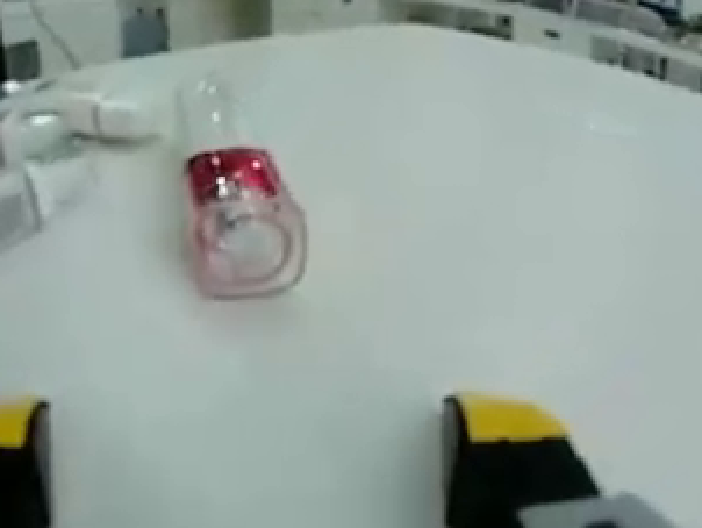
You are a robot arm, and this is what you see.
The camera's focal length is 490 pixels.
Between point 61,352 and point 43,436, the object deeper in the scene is point 61,352.
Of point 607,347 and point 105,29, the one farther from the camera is point 105,29.
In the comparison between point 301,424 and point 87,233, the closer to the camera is point 301,424.
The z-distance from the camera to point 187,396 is 0.110 meters.
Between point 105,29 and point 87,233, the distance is 2.100 meters.
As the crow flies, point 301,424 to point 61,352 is 0.067 meters.
